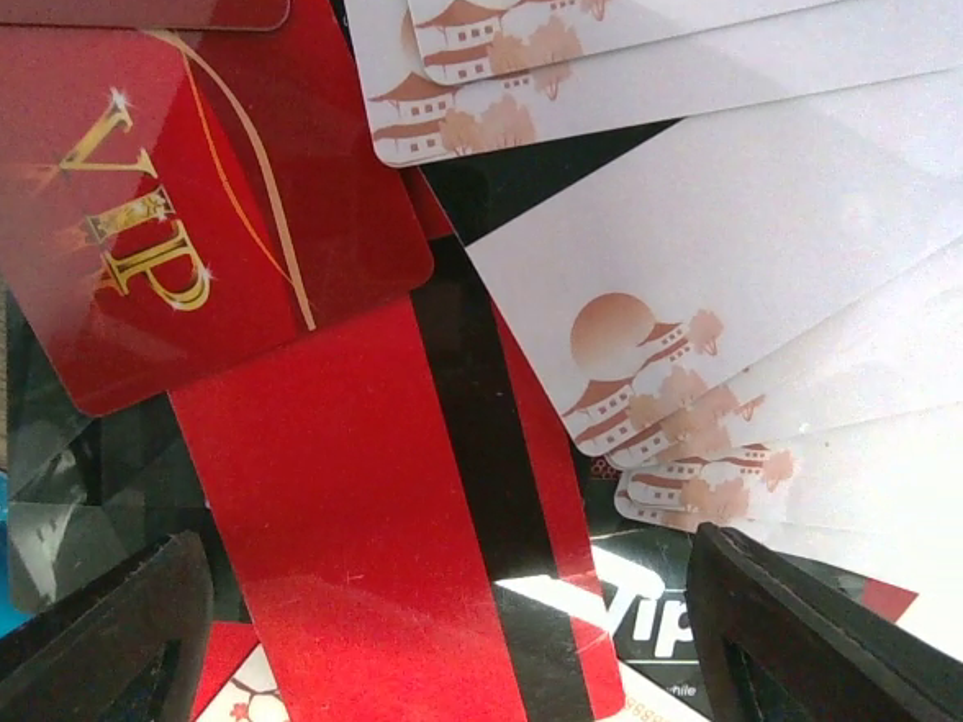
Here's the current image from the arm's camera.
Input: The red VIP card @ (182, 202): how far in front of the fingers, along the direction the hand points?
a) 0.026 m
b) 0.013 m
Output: b
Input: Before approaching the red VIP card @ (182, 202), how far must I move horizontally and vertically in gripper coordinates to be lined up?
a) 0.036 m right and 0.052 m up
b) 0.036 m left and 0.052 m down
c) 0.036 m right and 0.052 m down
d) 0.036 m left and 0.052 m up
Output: d
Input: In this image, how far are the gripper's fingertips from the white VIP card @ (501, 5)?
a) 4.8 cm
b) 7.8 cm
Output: b
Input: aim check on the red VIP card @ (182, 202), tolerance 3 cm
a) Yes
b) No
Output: b
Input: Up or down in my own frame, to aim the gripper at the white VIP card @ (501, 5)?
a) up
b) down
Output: a
